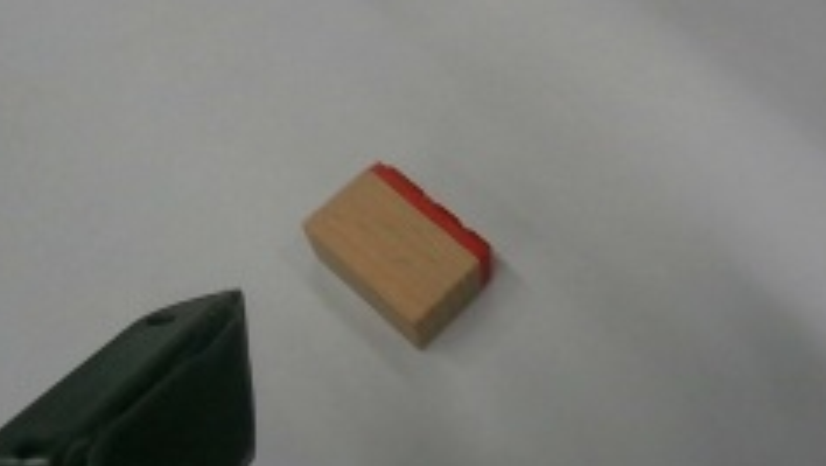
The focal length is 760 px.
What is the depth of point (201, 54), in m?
0.207
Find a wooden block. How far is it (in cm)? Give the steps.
Location: (390, 240)
Opposite edges: (340, 194), (465, 307)
Size in pixels = √((465 − 340)² + (307 − 194)²) = 169 px
Real size ≈ 3.7 cm
Depth = focal length × real size ÷ size in pixels = 760 × 3.7 ÷ 169 = 16.6 cm
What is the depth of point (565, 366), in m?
0.167
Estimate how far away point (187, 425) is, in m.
0.075
